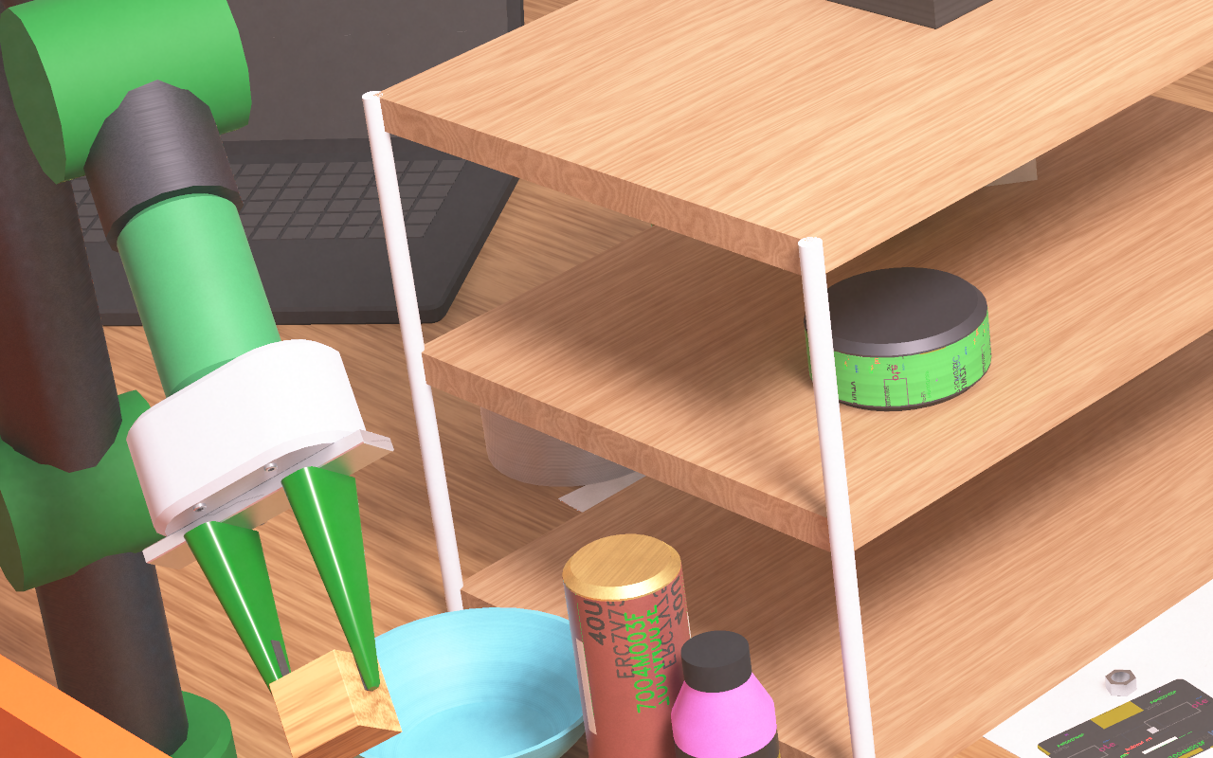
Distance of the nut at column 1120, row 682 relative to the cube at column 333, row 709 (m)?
0.51
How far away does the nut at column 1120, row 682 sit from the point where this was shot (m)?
1.67
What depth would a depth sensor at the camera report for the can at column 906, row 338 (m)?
1.61
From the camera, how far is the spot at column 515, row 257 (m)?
2.17
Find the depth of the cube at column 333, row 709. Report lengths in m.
1.29
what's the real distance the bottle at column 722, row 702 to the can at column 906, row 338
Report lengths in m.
0.19
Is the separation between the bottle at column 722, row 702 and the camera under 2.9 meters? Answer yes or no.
Yes
